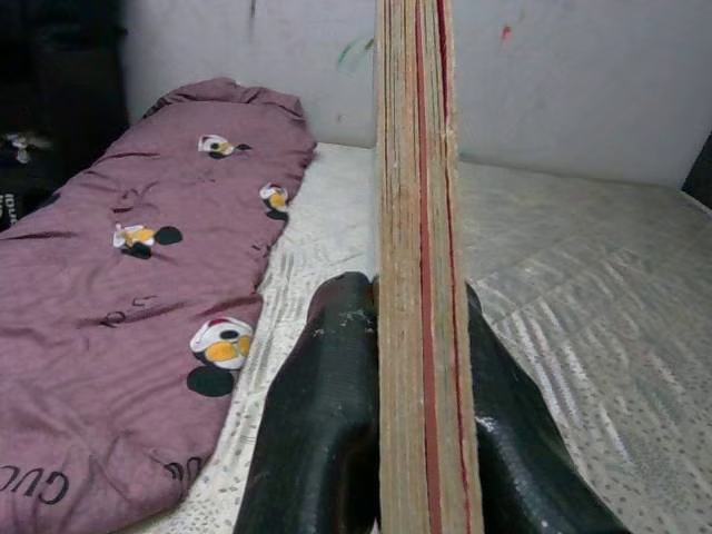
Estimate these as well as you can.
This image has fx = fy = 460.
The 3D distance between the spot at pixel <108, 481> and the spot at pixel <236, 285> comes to 13.6 inches.
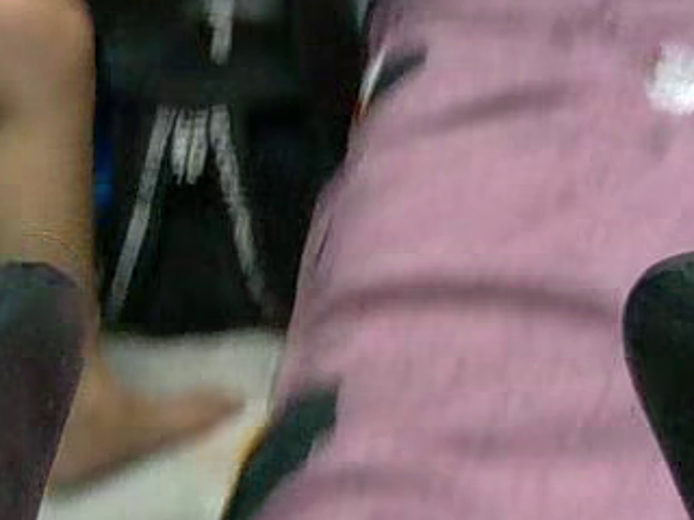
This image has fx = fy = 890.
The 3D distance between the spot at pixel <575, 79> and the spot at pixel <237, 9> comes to 20.6 inches.
